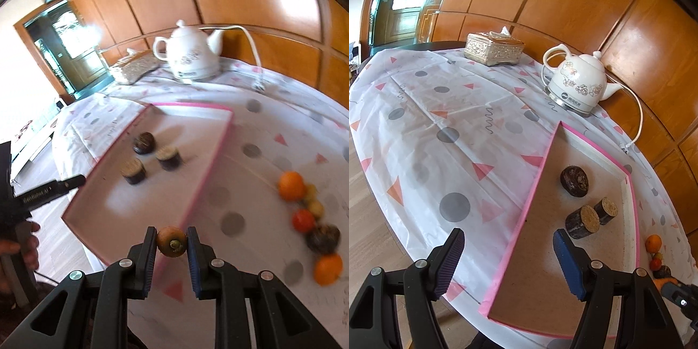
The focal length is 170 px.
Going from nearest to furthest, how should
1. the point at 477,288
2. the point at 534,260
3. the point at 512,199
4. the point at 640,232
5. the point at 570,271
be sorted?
the point at 570,271
the point at 477,288
the point at 534,260
the point at 512,199
the point at 640,232

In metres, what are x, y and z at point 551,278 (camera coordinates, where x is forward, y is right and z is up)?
(0.140, 0.031, -0.102)

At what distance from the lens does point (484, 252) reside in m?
0.13

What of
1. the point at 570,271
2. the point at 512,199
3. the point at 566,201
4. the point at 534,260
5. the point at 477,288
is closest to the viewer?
the point at 570,271

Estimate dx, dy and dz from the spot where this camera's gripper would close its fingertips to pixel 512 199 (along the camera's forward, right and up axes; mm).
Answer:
(49, 1, 17)

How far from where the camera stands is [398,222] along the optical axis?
0.431 ft

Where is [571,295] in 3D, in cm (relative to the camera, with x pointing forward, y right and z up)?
(13.5, 5.4, -12.5)

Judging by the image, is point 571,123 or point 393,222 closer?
point 393,222

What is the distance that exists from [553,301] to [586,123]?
380mm

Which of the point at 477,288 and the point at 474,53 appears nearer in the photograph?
the point at 477,288

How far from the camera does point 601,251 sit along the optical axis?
0.18 metres

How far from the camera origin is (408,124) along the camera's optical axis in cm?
17.6

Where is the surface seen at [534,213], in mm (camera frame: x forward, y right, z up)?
(176, 12, -42)

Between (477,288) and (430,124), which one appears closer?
(477,288)

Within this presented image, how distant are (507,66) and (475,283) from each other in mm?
568

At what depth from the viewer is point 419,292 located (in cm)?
4.4

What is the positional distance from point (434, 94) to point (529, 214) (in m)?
0.25

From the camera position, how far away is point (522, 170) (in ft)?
0.68

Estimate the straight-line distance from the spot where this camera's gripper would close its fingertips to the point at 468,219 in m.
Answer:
0.04

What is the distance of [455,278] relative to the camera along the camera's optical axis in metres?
0.12

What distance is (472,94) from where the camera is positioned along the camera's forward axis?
277mm

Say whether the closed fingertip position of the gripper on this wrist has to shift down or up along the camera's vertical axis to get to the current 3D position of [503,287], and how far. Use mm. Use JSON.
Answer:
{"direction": "down", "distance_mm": 54}

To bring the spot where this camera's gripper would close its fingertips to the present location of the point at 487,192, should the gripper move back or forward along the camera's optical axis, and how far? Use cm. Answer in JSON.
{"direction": "forward", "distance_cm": 4.1}

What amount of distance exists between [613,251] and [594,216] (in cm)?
7.8

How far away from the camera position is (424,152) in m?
0.16

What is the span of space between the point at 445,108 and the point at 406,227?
0.18 m

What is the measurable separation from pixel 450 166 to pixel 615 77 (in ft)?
1.79
